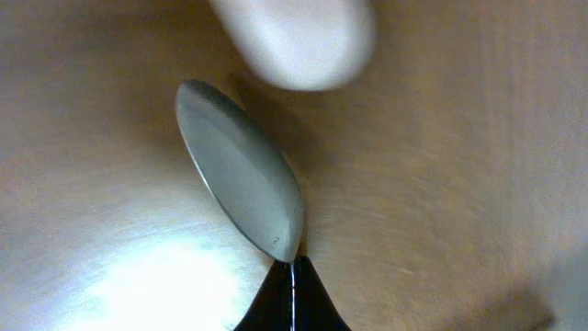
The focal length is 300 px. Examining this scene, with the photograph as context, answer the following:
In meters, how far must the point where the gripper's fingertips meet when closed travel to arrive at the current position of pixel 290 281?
0.01

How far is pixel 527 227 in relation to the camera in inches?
5.04

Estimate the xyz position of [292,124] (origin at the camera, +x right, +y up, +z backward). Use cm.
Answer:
(-0.1, 1.0, -7.6)

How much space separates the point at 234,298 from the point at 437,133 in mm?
83

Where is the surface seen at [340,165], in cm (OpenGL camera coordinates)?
(1.3, 0.0, -8.5)

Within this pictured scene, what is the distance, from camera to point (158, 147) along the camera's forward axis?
69mm

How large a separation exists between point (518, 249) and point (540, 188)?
0.111 ft

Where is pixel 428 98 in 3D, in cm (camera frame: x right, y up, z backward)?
(3.8, 1.9, -8.3)

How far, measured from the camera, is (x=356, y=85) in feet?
0.25

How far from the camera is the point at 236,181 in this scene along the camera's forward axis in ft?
0.23

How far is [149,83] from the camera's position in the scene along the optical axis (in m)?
0.06

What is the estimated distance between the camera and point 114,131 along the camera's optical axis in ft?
0.21

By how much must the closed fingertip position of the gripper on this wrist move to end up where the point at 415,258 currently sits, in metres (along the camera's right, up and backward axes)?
(0.048, -0.002, -0.020)

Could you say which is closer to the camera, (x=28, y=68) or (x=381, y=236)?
(x=28, y=68)

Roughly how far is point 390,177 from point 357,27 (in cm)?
4.6

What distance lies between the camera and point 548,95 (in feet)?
0.32

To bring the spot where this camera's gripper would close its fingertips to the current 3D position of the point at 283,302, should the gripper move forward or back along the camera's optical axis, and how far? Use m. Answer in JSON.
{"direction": "back", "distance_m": 0.029}

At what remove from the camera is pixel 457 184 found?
0.338 ft

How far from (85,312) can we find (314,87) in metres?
0.09

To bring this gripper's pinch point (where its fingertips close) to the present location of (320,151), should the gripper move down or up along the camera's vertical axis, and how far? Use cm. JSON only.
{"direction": "up", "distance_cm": 3.8}

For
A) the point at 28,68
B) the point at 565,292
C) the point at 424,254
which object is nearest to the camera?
the point at 28,68

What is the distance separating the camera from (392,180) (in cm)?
9.4

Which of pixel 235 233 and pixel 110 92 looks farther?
pixel 235 233

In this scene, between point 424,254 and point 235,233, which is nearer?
point 235,233

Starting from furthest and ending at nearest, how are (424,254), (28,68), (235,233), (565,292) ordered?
(565,292) > (424,254) > (235,233) > (28,68)
